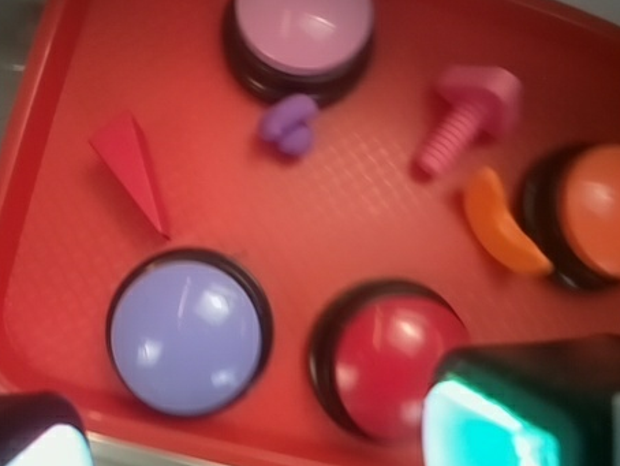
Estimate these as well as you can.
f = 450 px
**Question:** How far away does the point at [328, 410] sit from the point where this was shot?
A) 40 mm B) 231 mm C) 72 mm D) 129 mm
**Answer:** B

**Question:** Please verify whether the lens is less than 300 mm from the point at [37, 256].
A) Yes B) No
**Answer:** A

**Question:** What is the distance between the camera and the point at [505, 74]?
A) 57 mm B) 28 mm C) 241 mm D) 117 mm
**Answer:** C

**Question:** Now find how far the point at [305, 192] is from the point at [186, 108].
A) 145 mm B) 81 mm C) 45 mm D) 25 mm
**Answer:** B

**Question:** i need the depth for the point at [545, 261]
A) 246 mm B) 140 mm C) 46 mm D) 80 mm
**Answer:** A

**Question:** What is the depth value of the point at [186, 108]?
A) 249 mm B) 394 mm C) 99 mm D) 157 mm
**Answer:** A

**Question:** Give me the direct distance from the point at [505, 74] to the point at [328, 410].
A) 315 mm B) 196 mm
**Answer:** B

